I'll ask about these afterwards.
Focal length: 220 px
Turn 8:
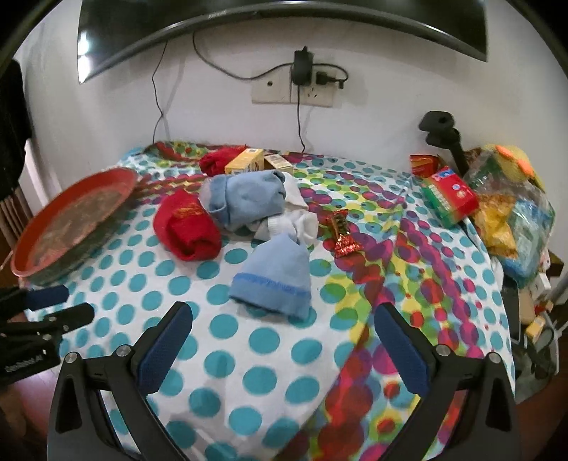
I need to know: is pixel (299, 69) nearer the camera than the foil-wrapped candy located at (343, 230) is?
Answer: no
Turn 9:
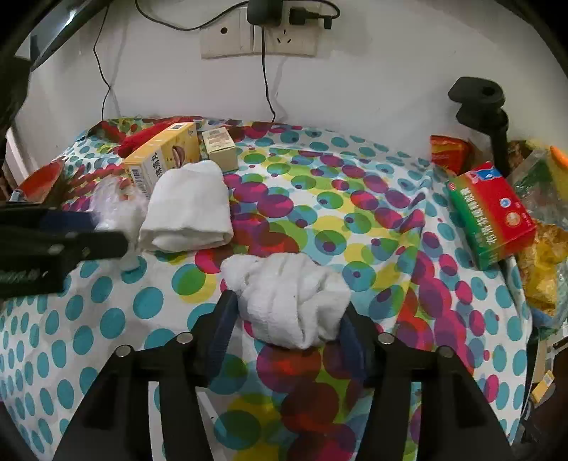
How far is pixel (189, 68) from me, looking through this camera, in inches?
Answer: roughly 8.7 in
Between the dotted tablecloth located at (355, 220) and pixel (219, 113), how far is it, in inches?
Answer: roughly 10.2 in
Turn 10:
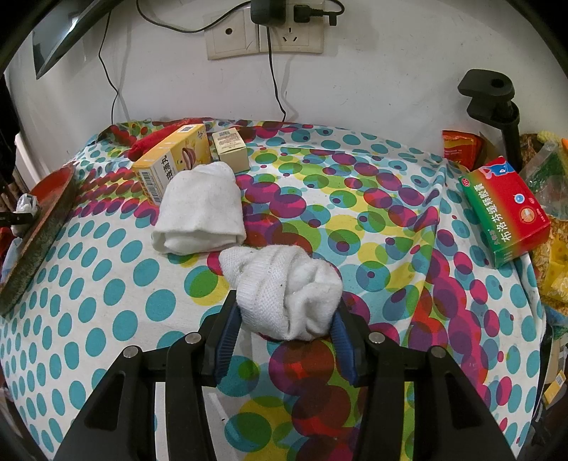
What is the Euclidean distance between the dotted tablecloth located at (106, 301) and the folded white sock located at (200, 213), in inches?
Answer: roughly 3.9 in
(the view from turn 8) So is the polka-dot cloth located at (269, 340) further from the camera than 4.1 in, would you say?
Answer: yes
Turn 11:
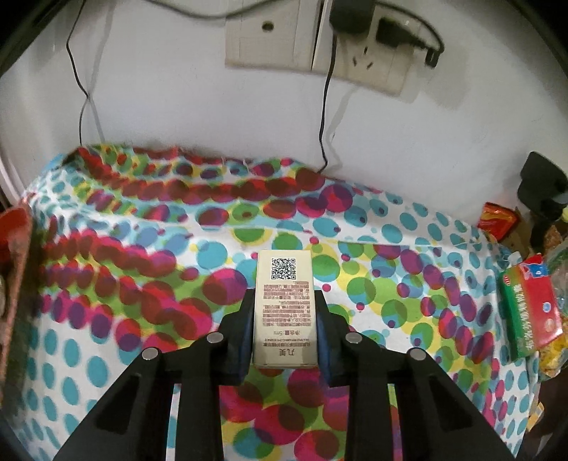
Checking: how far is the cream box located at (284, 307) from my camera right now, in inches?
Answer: roughly 4.1 in
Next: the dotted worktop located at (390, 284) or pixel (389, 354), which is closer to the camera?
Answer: pixel (389, 354)
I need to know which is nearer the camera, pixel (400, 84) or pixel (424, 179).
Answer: pixel (400, 84)
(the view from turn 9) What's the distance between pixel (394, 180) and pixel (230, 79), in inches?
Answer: roughly 9.8 in
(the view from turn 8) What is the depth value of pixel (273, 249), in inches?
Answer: roughly 7.3 in
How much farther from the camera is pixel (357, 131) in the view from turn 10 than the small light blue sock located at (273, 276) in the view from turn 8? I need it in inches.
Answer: 3.6 in
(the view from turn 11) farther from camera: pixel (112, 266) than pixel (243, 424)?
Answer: yes
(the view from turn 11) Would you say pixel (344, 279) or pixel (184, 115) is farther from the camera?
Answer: pixel (184, 115)
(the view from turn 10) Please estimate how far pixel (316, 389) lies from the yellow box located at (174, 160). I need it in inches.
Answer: roughly 7.7 in
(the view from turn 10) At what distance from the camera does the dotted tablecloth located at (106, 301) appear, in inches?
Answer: roughly 4.6 in
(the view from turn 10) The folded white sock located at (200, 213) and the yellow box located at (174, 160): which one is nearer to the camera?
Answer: the folded white sock
